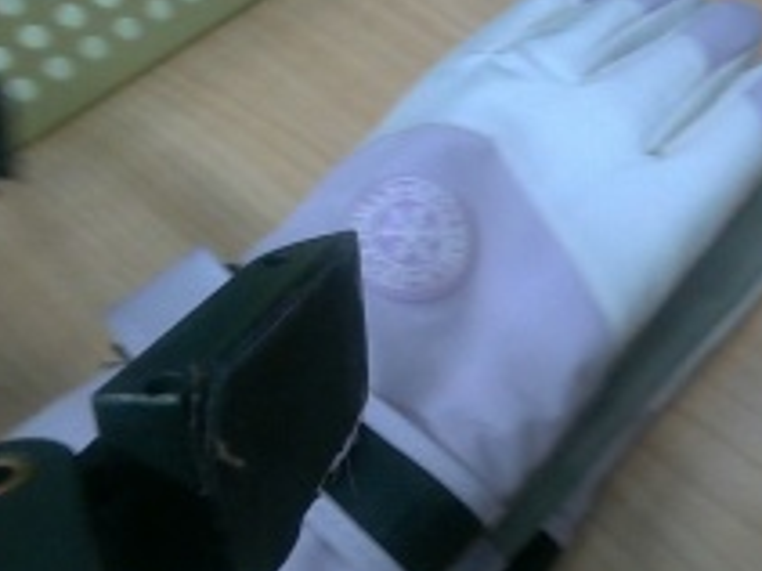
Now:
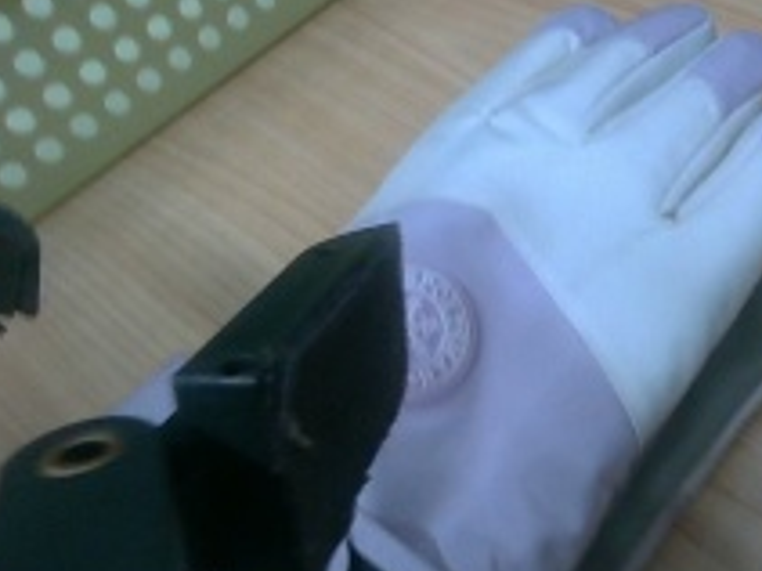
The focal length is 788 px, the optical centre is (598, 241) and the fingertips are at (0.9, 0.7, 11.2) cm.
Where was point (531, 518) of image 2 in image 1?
[514, 403]
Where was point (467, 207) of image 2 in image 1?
[470, 133]
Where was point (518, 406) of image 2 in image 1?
[507, 309]
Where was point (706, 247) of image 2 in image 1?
[686, 182]
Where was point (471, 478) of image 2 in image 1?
[460, 372]
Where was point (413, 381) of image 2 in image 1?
[413, 281]
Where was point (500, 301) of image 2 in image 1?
[496, 217]
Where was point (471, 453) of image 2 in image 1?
[461, 351]
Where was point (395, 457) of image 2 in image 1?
[395, 346]
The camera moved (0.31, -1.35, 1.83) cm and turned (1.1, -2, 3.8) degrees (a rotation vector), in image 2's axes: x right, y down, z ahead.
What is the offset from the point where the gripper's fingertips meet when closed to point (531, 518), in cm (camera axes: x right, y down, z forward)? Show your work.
In image 1: (514, 403)
Lens distortion: small
Corrected for the turn = (514, 403) rotated by (-1.1, 2, -3.8) degrees = (553, 423)
Parallax in y = 423 - 518 = -95 px
Pixels from centre = 423 - 241 = 182 px
Depth = (focal length × move down - pixels from centre × move ahead) / parallax = (788 × (-1.35) - 182 × 1.83) / (-95) = (-1063.8 - 333.06) / (-95) = -1396.86 / (-95) = 14.7 cm
Right of the camera = (x - centre x) × depth / focal length = (531 - 598) × 14.7 / 788 = -1.2 cm
Down from the camera = (y - centre y) × depth / focal length = (518 - 241) × 14.7 / 788 = 5.2 cm
From the fingertips = (right, down, depth) - fingertips = (-1.2, 5.2, 14.7) - (0.9, 0.7, 11.2) = (-2.1, 4.5, 3.5) cm
Is that point where the fingertips would close? no
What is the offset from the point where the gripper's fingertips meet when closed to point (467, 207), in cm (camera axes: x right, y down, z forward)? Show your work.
In image 1: (470, 133)
Lens distortion: small
Corrected for the turn = (470, 133) rotated by (-1.1, 2, -3.8) degrees = (492, 157)
Parallax in y = 157 - 207 = -50 px
Pixels from centre = 157 - 241 = -84 px
Depth = (focal length × move down - pixels from centre × move ahead) / parallax = (788 × (-1.35) - (-84) × 1.83) / (-50) = (-1063.8 - (-153.72)) / (-50) = -910.08 / (-50) = 18.2 cm
Right of the camera = (x - centre x) × depth / focal length = (467 - 598) × 18.2 / 788 = -3.0 cm
Down from the camera = (y - centre y) × depth / focal length = (207 - 241) × 18.2 / 788 = -0.8 cm
From the fingertips = (right, down, depth) - fingertips = (-3.0, -0.8, 18.2) - (0.9, 0.7, 11.2) = (-3.9, -1.5, 7.0) cm
Is that point where the fingertips would close? no
